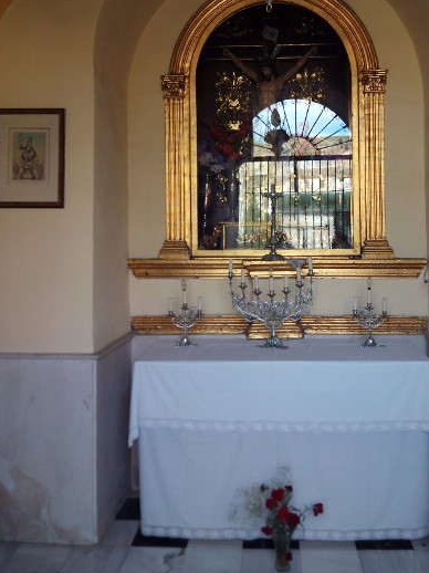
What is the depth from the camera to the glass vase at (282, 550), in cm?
346.1
